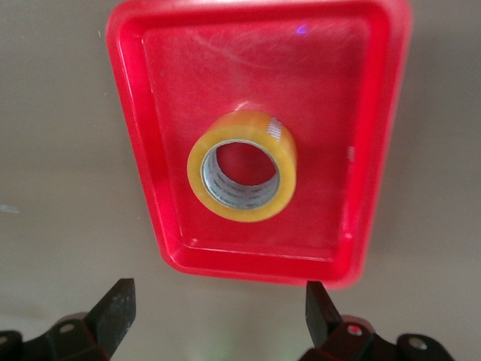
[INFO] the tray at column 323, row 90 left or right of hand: right
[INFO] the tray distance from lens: 11 inches
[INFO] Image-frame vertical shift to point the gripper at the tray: up
